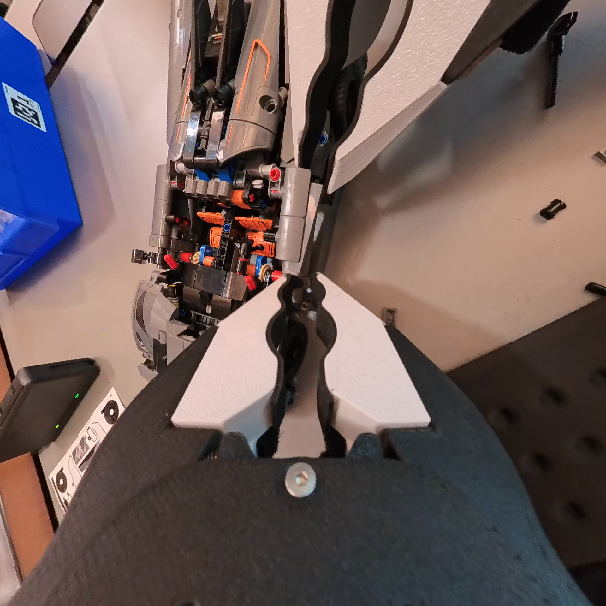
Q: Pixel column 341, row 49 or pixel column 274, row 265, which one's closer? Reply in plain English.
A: Out of pixel column 274, row 265 and pixel column 341, row 49, closest to the camera is pixel column 341, row 49.
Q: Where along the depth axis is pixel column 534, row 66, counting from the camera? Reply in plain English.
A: The depth of pixel column 534, row 66 is 143 mm.
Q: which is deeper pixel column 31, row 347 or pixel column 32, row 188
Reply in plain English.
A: Seen from the camera, of pixel column 31, row 347 and pixel column 32, row 188 the further one is pixel column 31, row 347.
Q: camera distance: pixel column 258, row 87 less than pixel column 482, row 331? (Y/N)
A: Y
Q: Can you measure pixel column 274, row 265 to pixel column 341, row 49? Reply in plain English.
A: In the real scene, pixel column 274, row 265 and pixel column 341, row 49 are separated by 102 mm, point to point.
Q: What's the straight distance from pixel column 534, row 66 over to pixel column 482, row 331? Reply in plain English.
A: Measured point to point, pixel column 534, row 66 and pixel column 482, row 331 are 152 mm apart.
